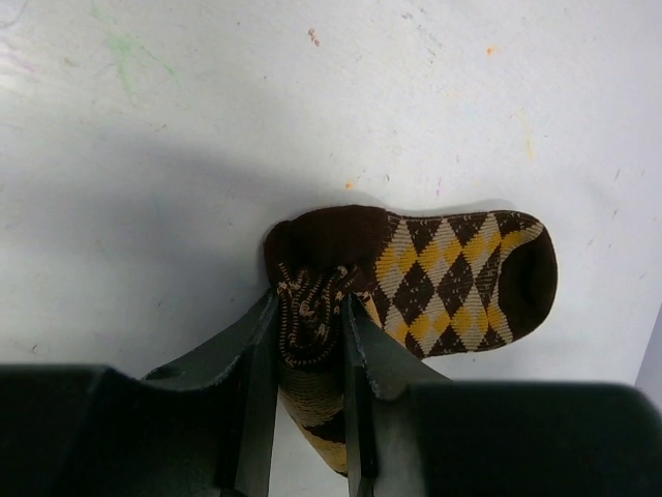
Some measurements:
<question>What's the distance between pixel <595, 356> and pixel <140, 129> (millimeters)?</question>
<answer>465mm</answer>
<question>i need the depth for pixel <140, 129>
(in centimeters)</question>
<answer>11.6cm</answer>
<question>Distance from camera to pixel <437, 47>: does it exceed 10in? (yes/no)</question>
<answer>no</answer>
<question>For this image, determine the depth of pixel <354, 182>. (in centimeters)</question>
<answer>16.8cm</answer>
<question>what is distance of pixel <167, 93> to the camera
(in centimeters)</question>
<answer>11.8cm</answer>
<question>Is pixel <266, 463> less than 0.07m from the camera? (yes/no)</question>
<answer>no</answer>
